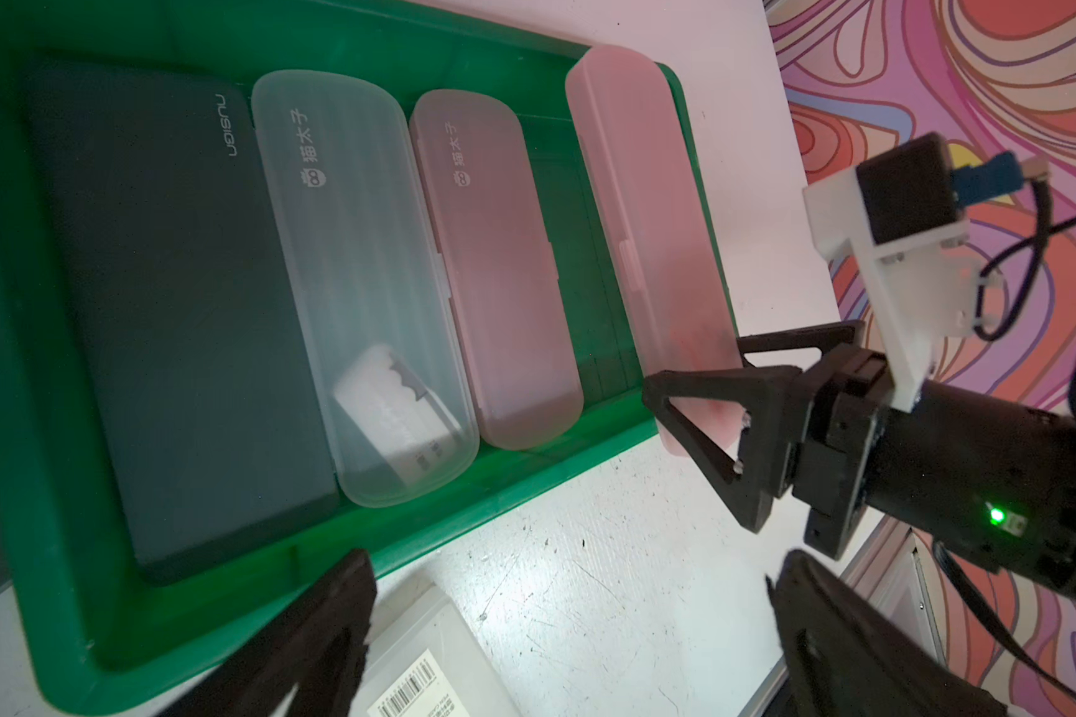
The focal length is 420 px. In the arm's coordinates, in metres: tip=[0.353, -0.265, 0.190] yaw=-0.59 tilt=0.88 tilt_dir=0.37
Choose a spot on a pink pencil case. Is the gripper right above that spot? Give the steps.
Pink pencil case: pixel (619, 91)
Going straight down, the gripper lands at: (410, 496)
Error right in the image ≈ 0.074 m
Error up in the image ≈ 0.200 m
Image right, in the arm's axes = (cos(yaw), sin(yaw)) = (cos(-0.59), sin(-0.59)) = (0.831, -0.556)
Image up, in the arm's axes = (-sin(yaw), cos(yaw)) = (0.556, 0.831)
Move = error right · image right + error up · image up = 0.074 · (0.831, -0.556) + 0.200 · (0.556, 0.831) = (0.173, 0.125) m
New position = tip + move = (0.353, -0.265) + (0.173, 0.125) = (0.526, -0.140) m
Length of the move = √(0.173² + 0.125²) = 0.213 m
Lined up (within 0.02 m)? 0.213 ≥ 0.02, so no
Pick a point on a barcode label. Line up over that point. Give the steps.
Barcode label: pixel (420, 694)
Going straight down, the gripper lands at: (410, 496)
Error right in the image ≈ 0.013 m
Error up in the image ≈ -0.090 m
Image right, in the arm's axes = (cos(yaw), sin(yaw)) = (cos(-0.59), sin(-0.59)) = (0.831, -0.556)
Image up, in the arm's axes = (-sin(yaw), cos(yaw)) = (0.556, 0.831)
Move = error right · image right + error up · image up = 0.013 · (0.831, -0.556) + (-0.090) · (0.556, 0.831) = (-0.039, -0.082) m
New position = tip + move = (0.353, -0.265) + (-0.039, -0.082) = (0.314, -0.347) m
Length of the move = √((-0.039)² + (-0.082)²) = 0.091 m
Lined up before the move (within 0.02 m)? 0.091 ≥ 0.02, so no
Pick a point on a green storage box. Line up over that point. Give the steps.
Green storage box: pixel (121, 637)
Going straight down, the gripper lands at: (410, 496)
Error right in the image ≈ -0.094 m
Error up in the image ≈ -0.033 m
Image right, in the arm's axes = (cos(yaw), sin(yaw)) = (cos(-0.59), sin(-0.59)) = (0.831, -0.556)
Image up, in the arm's axes = (-sin(yaw), cos(yaw)) = (0.556, 0.831)
Move = error right · image right + error up · image up = -0.094 · (0.831, -0.556) + (-0.033) · (0.556, 0.831) = (-0.096, 0.025) m
New position = tip + move = (0.353, -0.265) + (-0.096, 0.025) = (0.257, -0.240) m
Length of the move = √((-0.096)² + 0.025²) = 0.099 m
Lined up before the move (within 0.02 m)? 0.099 ≥ 0.02, so no
